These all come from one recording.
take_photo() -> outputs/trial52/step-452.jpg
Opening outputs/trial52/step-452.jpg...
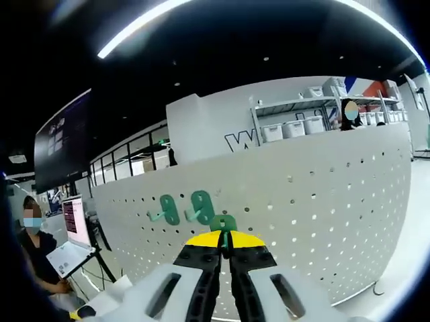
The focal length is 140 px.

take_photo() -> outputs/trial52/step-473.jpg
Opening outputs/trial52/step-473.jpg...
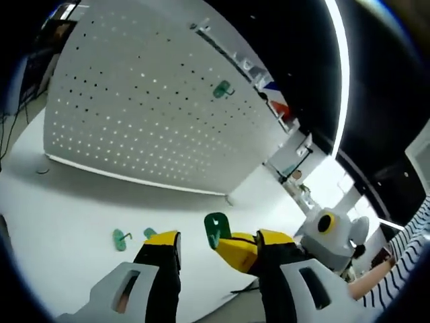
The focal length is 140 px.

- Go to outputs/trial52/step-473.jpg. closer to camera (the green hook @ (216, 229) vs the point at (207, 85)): The green hook @ (216, 229)
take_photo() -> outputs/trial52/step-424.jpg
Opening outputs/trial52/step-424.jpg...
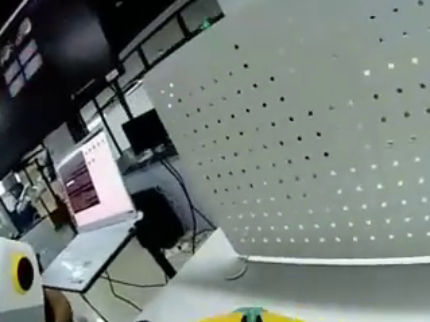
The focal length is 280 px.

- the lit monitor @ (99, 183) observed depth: 28.8 inches
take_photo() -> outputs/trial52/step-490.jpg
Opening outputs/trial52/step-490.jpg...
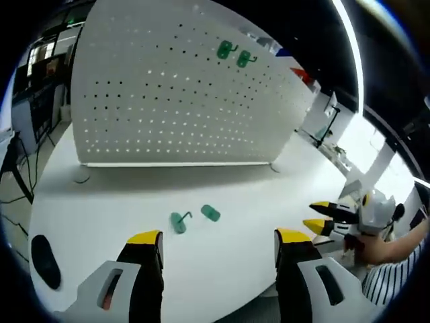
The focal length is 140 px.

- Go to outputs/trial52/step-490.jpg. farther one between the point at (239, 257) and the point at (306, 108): The point at (306, 108)
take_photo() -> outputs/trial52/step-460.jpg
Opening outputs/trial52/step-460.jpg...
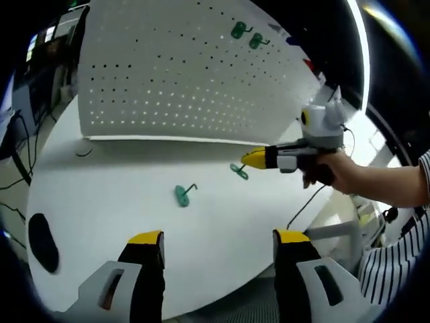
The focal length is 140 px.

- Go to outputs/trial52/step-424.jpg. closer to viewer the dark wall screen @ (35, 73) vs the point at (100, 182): The dark wall screen @ (35, 73)
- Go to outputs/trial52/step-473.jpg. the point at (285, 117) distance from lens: 159.3 inches
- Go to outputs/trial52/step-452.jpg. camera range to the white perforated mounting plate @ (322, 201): 5.1 inches
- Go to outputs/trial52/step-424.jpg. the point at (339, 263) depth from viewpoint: 14.9 inches
